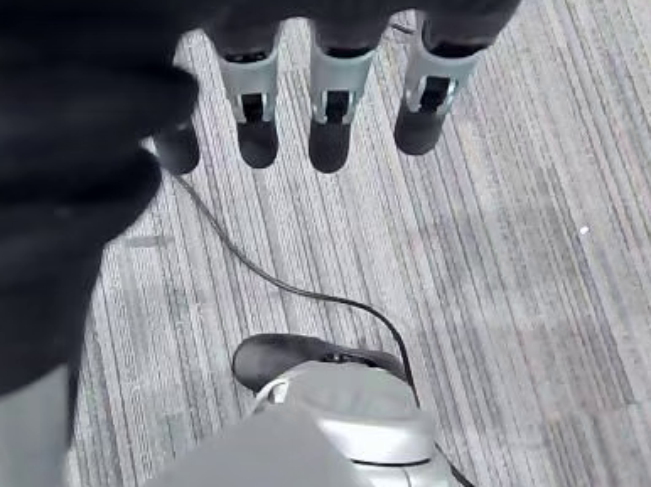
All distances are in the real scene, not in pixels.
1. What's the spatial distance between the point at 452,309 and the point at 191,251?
about 31.8cm
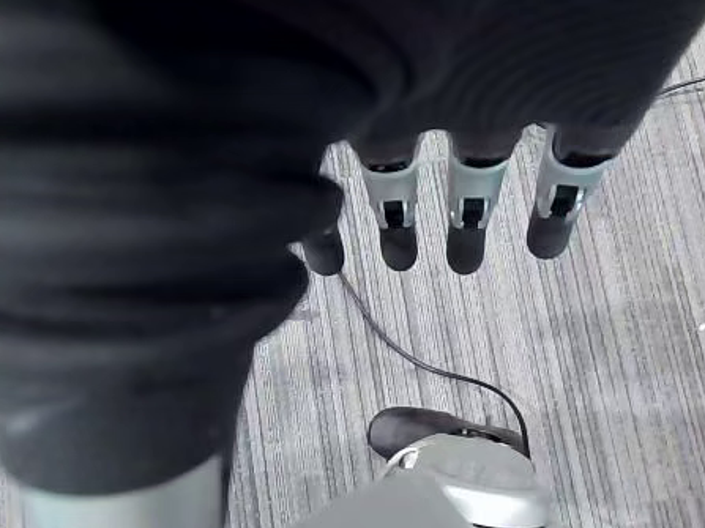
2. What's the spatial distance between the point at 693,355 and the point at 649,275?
about 11.5cm
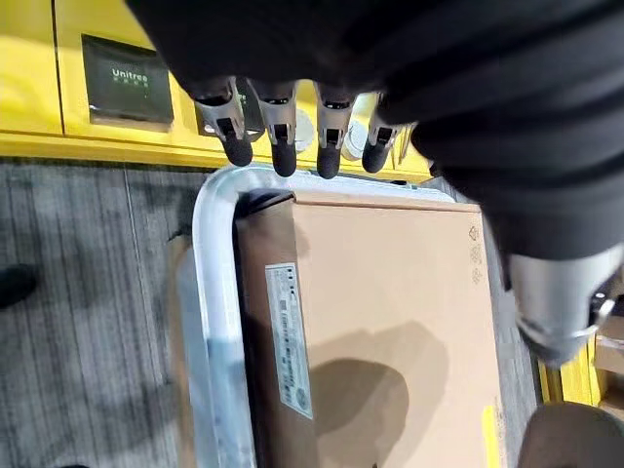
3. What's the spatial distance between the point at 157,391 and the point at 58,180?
about 46.2cm
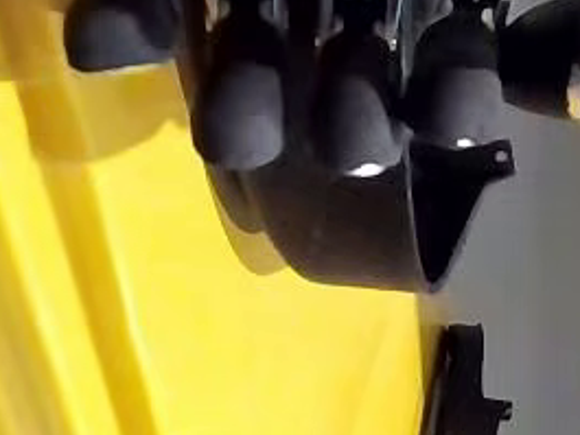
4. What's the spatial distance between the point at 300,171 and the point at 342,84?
about 3.0cm
